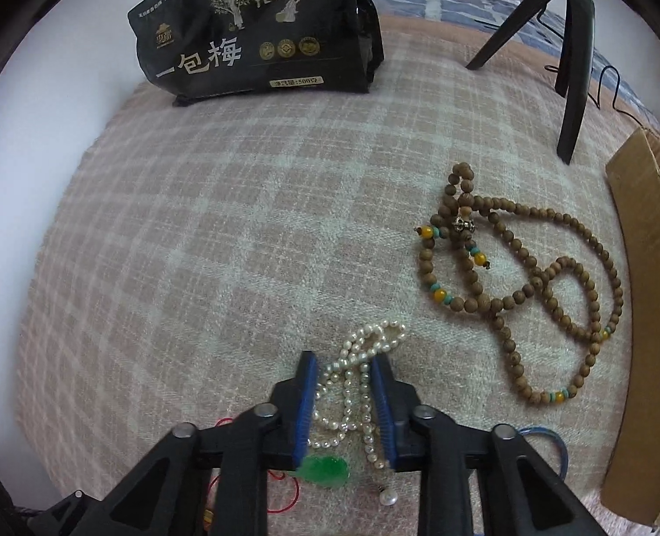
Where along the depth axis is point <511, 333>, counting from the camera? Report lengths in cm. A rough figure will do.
about 11 centimeters
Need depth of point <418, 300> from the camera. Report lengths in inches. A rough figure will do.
about 5 inches
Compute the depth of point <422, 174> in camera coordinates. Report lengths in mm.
about 145 millimeters
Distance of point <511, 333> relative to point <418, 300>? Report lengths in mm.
about 51 millimeters
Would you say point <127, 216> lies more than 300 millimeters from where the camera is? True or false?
false
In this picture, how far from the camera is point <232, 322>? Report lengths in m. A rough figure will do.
about 0.13 meters
